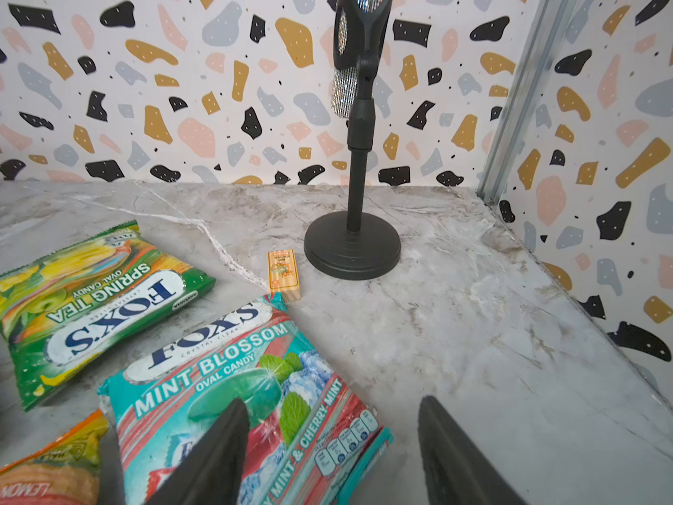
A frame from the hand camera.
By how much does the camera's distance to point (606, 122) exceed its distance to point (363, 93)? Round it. Approx. 8 cm
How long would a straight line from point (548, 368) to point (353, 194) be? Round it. Approx. 22 cm
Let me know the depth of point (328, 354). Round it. Approx. 23 cm
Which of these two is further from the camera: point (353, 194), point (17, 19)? Point (17, 19)
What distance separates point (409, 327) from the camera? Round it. Approx. 25 cm
